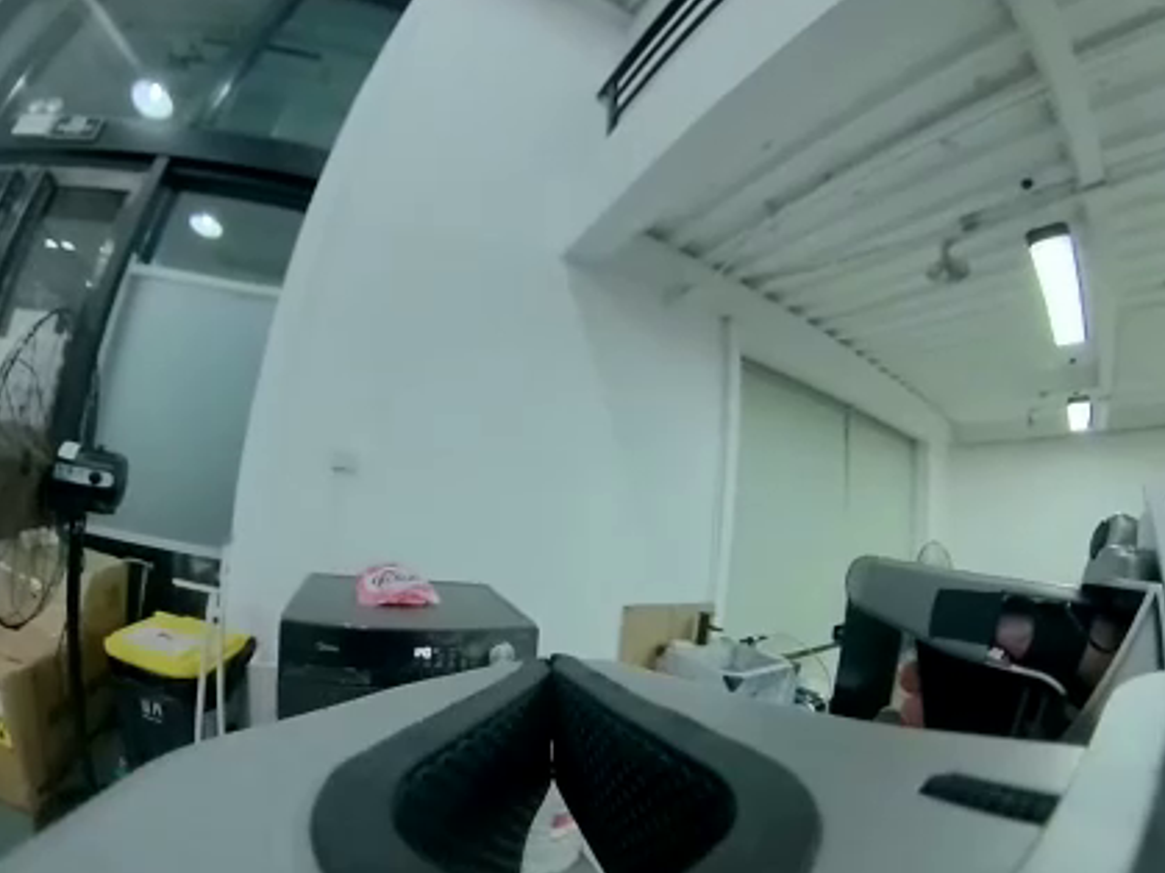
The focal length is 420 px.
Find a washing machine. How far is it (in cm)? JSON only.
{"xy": [407, 640], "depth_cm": 84.1}
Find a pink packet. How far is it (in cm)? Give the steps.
Location: (393, 588)
Edge pixels: (357, 585), (429, 585)
Size in pixels = 429 - 357 = 72 px
Physical size ≈ 19.6 cm
Distance from the camera = focal length × physical size / size in pixels = 420 × 19.6 / 72 = 114.3 cm
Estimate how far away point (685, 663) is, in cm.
185.6
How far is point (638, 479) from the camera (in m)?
2.06
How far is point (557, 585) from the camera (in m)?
1.84
